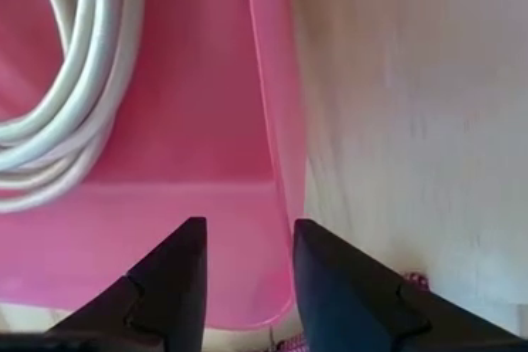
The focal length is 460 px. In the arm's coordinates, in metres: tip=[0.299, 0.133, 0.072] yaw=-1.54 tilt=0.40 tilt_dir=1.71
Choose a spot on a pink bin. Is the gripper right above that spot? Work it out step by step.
Pink bin: pixel (205, 149)
Where the gripper would land: (318, 149)
Error right in the image ≈ -0.044 m
Error up in the image ≈ -0.006 m
Image right, in the arm's axes = (cos(yaw), sin(yaw)) = (cos(-1.54), sin(-1.54)) = (0.031, -1.000)
Image up, in the arm's axes = (-sin(yaw), cos(yaw)) = (1.000, 0.031)
Move = error right × image right + error up × image up = -0.044 × (0.031, -1.000) + (-0.006) × (1.000, 0.031) = (-0.007, 0.044) m
Target = tip + move = (0.299, 0.133) + (-0.007, 0.044) = (0.292, 0.177) m
Length of the move = √((-0.007)² + 0.044²) = 0.045 m
Lined up (within 0.02 m)? 0.045 ≥ 0.02, so no
